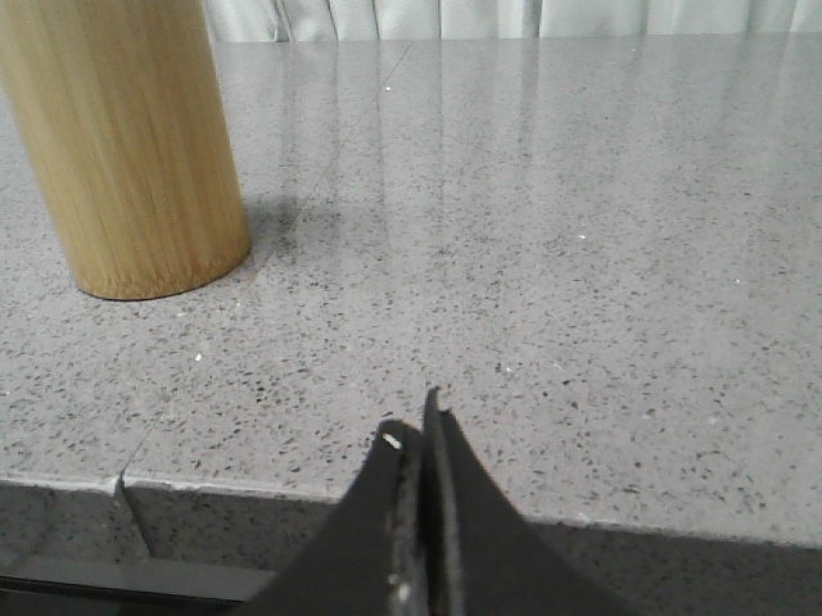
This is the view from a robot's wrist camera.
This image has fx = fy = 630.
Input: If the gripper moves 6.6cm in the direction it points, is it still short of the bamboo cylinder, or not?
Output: Yes.
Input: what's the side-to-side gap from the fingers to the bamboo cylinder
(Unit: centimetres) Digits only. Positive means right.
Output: -10.9
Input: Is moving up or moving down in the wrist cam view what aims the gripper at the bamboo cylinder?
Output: up
